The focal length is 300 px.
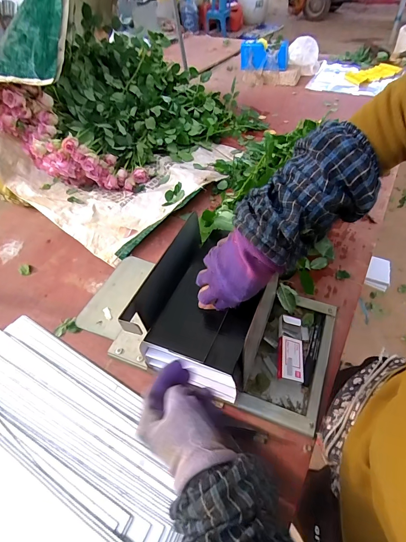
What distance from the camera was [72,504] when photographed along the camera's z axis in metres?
0.360

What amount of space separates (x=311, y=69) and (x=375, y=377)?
1402 mm

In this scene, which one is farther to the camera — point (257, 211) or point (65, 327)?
point (65, 327)

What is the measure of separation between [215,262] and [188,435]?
0.187 meters

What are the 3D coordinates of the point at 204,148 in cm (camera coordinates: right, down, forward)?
(0.7, -37.4, 90.5)

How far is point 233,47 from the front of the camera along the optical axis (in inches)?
60.79

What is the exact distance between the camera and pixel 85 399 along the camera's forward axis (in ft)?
1.550

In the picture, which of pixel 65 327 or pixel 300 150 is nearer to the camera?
pixel 300 150

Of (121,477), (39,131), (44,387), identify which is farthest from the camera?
(39,131)

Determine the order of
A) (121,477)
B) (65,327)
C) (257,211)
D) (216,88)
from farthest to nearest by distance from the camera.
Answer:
1. (216,88)
2. (65,327)
3. (121,477)
4. (257,211)

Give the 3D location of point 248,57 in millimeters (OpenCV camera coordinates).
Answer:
(190, -884, 1196)

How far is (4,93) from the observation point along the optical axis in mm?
735

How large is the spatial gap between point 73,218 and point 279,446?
63.7 cm

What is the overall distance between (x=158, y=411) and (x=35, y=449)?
198 mm

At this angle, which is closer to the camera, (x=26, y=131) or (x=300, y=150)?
(x=300, y=150)

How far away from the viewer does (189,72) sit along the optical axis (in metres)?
1.034

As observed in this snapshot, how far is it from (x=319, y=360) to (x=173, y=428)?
0.949 feet

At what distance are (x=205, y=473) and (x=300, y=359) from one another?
26.3 centimetres

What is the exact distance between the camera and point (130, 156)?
0.824 meters

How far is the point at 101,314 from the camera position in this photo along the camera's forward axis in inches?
22.20

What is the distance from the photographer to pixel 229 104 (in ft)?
3.540

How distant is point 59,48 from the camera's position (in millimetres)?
693

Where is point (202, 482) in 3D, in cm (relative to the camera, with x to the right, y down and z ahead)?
(0.1, 17.6, 26.4)
